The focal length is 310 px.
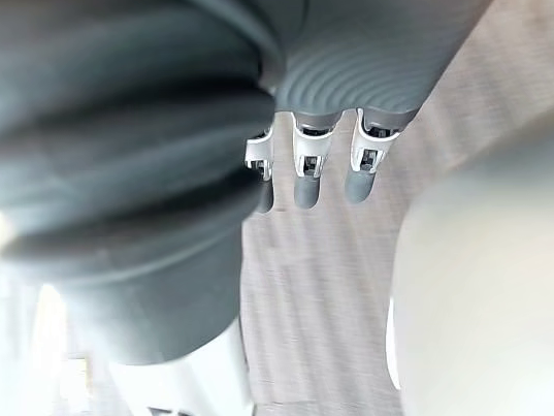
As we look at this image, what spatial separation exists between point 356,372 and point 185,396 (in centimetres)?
57.3

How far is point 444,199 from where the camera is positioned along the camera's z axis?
124mm

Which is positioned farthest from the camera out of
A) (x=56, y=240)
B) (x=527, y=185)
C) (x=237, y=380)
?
(x=527, y=185)

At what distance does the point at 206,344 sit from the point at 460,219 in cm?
9.8

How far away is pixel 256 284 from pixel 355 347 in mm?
250

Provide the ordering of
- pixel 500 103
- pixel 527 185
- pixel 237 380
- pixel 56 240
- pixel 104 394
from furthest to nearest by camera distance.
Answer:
pixel 104 394 → pixel 500 103 → pixel 527 185 → pixel 237 380 → pixel 56 240

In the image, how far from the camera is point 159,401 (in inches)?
2.45

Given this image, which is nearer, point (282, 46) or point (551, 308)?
point (282, 46)

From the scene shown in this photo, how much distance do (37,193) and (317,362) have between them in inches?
24.86

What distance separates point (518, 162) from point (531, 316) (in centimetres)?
5.4

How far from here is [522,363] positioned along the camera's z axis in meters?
0.100

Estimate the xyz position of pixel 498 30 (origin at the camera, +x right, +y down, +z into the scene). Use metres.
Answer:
(0.377, -0.301, 0.542)

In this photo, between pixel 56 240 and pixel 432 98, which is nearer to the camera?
pixel 56 240

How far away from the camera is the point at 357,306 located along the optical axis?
568 mm

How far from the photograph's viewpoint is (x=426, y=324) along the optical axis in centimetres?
10.2

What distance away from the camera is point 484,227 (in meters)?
0.103

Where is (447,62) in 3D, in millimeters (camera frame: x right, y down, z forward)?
(44, -37, 82)

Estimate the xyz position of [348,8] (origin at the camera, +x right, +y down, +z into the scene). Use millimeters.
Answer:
(13, -35, 58)

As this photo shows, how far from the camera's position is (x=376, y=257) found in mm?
568

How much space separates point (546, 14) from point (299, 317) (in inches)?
26.49

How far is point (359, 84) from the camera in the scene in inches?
3.08

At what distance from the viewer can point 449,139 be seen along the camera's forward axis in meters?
0.546
